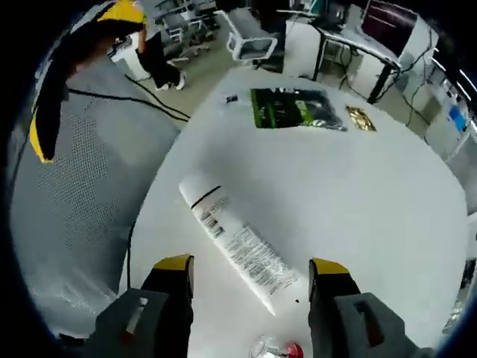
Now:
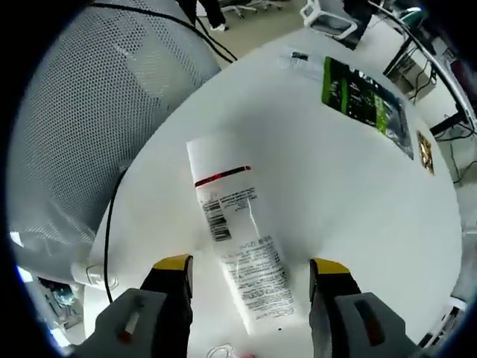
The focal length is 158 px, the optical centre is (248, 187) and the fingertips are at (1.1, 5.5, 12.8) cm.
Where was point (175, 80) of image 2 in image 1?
[151, 147]
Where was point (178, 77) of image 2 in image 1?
[152, 144]
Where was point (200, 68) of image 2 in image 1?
[165, 135]
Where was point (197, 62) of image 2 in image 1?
[163, 130]
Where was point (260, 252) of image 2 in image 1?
[247, 233]
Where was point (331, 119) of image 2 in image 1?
[266, 136]
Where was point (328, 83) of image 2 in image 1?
[257, 111]
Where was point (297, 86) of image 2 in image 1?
[236, 123]
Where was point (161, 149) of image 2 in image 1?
[159, 195]
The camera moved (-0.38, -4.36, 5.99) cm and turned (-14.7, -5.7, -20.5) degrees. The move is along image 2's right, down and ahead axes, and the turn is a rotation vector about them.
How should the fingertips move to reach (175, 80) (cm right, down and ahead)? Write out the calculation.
In image 1: (151, 147)
Lens distortion: too large to triangulate
Estimated depth ≈ 13.7 cm
Right of the camera ≈ -8.5 cm
Down from the camera ≈ -12.4 cm
Offset = (right, down, depth) - fingertips = (-8.5, -12.4, 13.7) - (1.1, 5.5, 12.8) = (-9.6, -17.9, 0.9) cm
Between the fingers? no
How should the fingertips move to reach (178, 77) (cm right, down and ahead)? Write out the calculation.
In image 1: (152, 144)
Lens distortion: too large to triangulate
Estimated depth ≈ 13.6 cm
Right of the camera ≈ -8.1 cm
Down from the camera ≈ -12.7 cm
Offset = (right, down, depth) - fingertips = (-8.1, -12.7, 13.6) - (1.1, 5.5, 12.8) = (-9.2, -18.2, 0.8) cm
Between the fingers? no
